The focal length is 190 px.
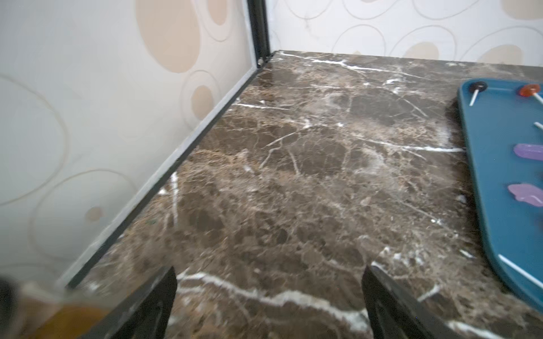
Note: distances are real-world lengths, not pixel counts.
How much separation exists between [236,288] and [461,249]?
17.7 centimetres

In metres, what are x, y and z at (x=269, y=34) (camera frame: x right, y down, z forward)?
(0.001, -0.292, 0.439)

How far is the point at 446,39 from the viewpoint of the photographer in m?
0.328

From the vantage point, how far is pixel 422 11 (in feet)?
1.041

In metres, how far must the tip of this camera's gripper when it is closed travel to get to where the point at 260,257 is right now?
0.070

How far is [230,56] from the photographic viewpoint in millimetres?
384

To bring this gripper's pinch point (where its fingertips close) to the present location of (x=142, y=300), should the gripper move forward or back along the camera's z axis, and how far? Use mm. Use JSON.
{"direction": "back", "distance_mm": 24}

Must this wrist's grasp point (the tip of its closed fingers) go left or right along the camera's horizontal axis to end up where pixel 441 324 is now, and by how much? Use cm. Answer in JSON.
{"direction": "right", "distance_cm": 5.7}

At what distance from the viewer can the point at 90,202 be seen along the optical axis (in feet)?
0.726

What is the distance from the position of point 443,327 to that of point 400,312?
0.012m

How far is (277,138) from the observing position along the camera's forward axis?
0.812ft

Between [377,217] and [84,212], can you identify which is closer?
[377,217]

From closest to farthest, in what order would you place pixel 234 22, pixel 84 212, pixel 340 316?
pixel 340 316 → pixel 84 212 → pixel 234 22

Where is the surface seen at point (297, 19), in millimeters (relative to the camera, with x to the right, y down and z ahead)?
(59, -295, 398)

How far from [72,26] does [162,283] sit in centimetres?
23.6

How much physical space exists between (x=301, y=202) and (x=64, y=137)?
0.244m

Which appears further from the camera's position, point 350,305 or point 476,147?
point 476,147

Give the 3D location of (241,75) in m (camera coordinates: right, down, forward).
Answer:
(-0.061, -0.201, 0.432)

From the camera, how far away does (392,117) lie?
0.246m

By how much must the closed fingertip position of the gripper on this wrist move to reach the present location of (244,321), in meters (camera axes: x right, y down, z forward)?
(-0.018, 0.052, 0.042)

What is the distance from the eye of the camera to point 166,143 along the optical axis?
0.971 feet

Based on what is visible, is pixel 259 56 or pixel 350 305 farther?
pixel 259 56

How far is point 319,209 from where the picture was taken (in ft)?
0.596

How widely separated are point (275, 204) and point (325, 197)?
1.96 inches

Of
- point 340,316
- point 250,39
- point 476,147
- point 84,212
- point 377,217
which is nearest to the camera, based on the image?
point 340,316

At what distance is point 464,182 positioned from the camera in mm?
180

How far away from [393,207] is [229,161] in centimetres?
17.7
